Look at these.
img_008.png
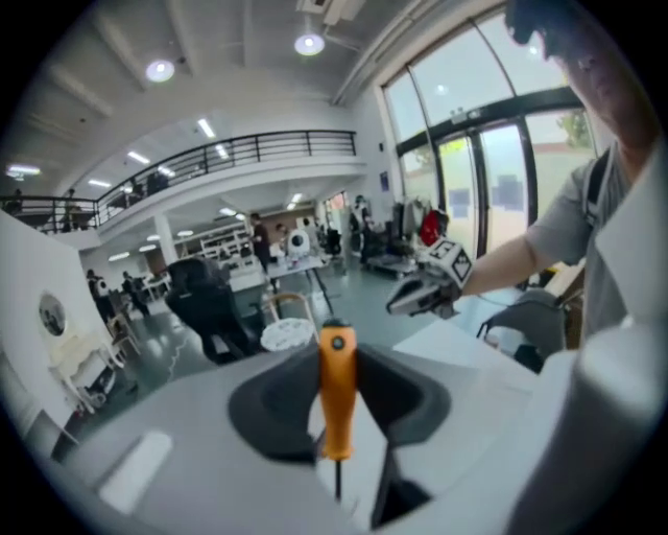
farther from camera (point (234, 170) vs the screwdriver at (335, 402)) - point (234, 170)
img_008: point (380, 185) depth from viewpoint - 343 centimetres
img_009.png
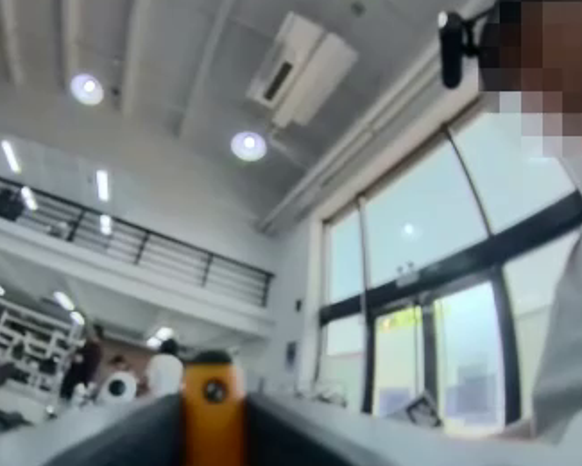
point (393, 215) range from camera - 383 centimetres
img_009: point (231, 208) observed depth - 553 centimetres
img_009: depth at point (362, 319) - 341 centimetres
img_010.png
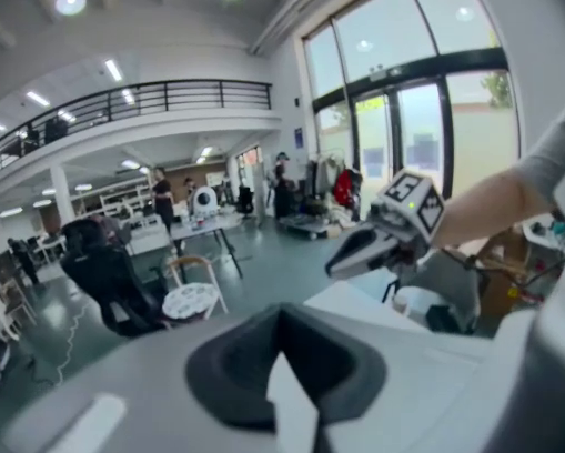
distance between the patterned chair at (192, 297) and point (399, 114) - 334 centimetres
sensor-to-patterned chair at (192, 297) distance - 108 centimetres
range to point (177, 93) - 263 centimetres
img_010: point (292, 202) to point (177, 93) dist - 358 centimetres
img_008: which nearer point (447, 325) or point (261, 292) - point (447, 325)
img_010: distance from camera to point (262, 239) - 314 centimetres
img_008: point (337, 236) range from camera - 488 centimetres
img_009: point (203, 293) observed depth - 412 centimetres
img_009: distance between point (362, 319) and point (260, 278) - 232 centimetres
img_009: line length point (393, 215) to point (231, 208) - 312 centimetres
